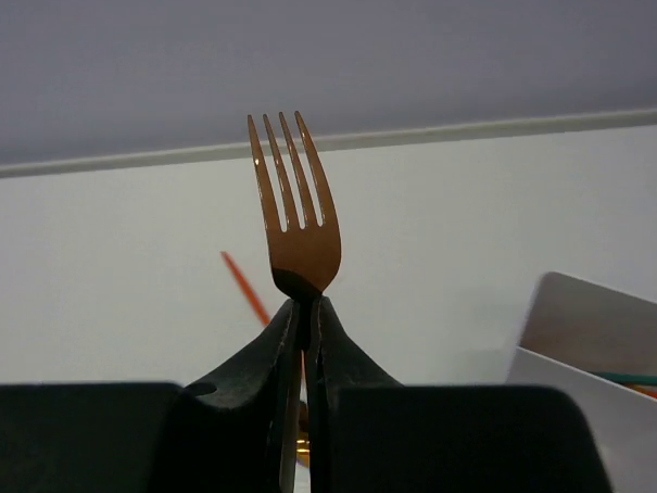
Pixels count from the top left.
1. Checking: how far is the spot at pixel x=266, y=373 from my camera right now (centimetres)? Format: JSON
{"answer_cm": 8.3}
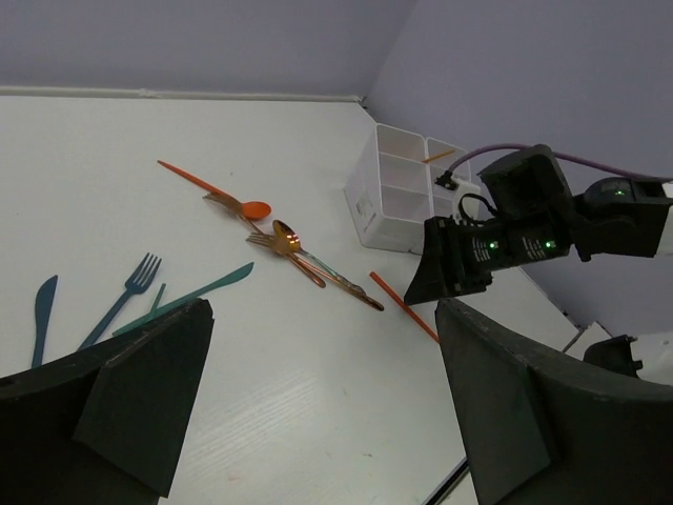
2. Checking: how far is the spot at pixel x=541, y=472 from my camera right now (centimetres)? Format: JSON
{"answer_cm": 7.5}
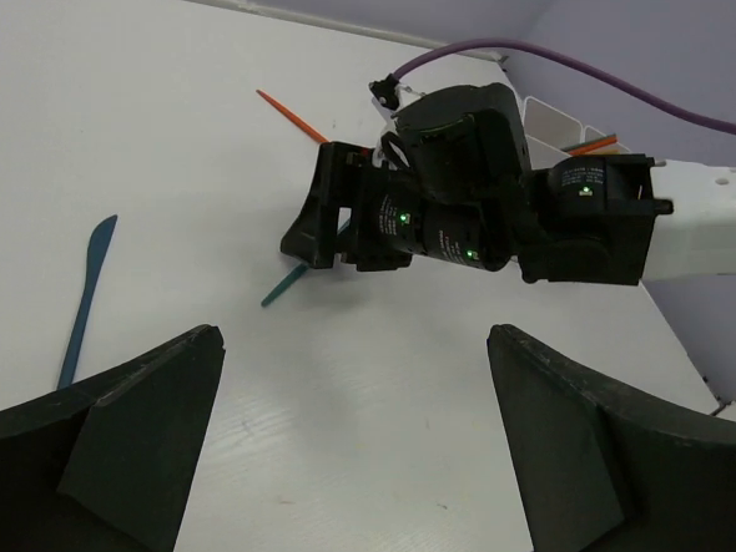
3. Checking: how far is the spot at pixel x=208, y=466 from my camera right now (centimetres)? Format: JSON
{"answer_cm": 34.5}
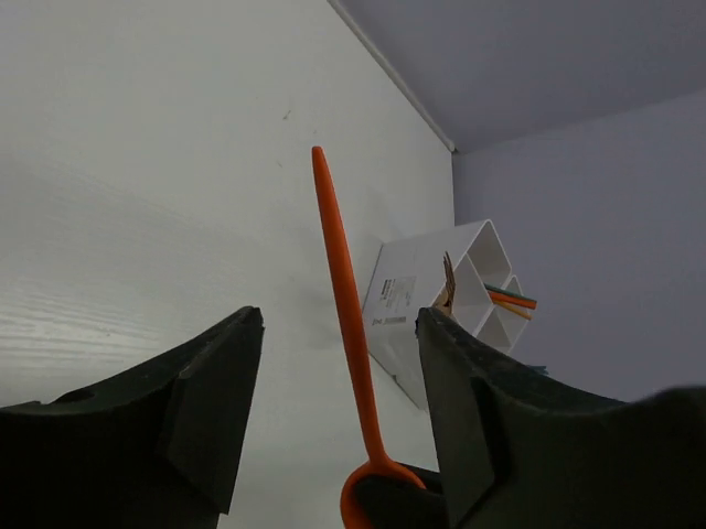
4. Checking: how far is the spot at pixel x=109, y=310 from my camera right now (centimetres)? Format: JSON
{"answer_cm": 24.7}
